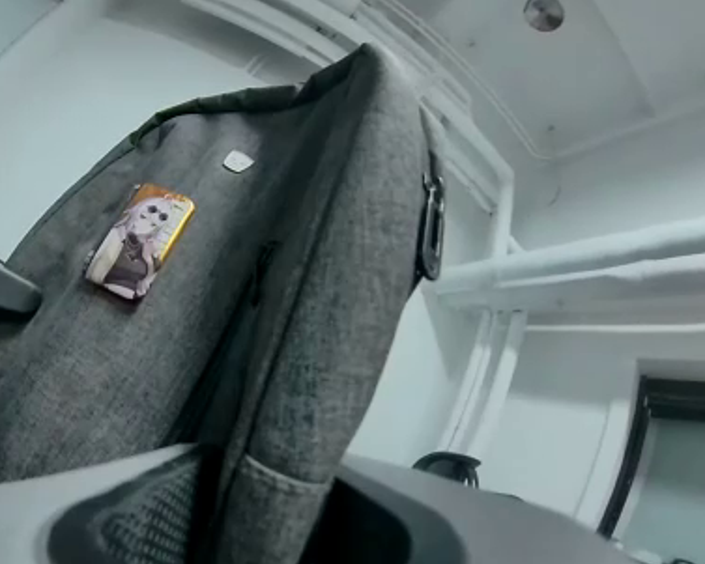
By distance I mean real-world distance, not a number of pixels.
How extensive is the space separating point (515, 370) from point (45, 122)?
2869 mm

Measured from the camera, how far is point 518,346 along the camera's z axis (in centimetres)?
155.4

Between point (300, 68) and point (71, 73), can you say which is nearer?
point (71, 73)

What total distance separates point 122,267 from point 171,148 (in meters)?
0.12

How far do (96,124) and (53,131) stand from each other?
23.7 centimetres

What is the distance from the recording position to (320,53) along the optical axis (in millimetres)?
1384

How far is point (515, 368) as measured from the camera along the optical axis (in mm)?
1573

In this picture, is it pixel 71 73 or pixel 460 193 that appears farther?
pixel 460 193

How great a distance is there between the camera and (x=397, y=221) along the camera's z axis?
0.10 meters

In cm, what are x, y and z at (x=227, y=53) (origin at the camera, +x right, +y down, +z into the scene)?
(-65.9, -145.8, 138.7)

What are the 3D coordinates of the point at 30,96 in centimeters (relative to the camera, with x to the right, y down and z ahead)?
(-158.1, -110.2, 71.9)

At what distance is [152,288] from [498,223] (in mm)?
1835

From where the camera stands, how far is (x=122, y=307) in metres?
0.11

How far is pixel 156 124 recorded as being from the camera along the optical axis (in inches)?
7.63

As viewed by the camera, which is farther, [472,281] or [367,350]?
[472,281]

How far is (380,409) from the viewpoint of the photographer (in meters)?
1.62

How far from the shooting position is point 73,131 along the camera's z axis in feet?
2.84

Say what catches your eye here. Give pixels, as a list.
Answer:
- bag [223,301]
